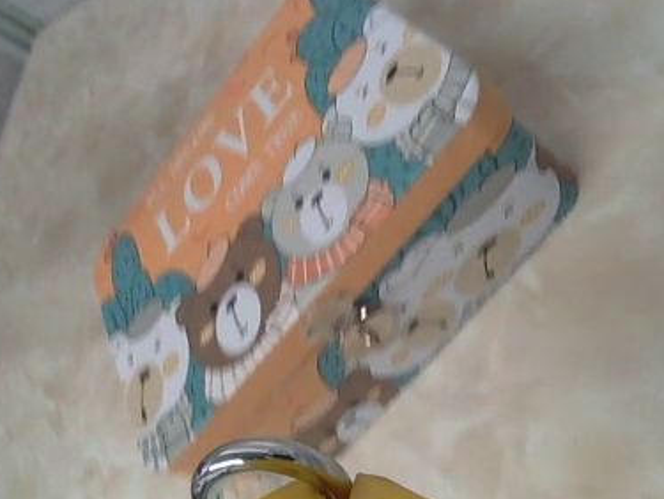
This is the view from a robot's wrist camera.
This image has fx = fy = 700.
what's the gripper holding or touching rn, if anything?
something with a shiny curved metal loop, looks like a padlock shackle
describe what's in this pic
An orange box decorated with cartoon bears and the word LOVE sits on a beige mottled surface, with a shiny curved metal loop and yellow parts at the bottom edge.
Please report the distance between the lens and the point at (549, 437).
22.6 cm.
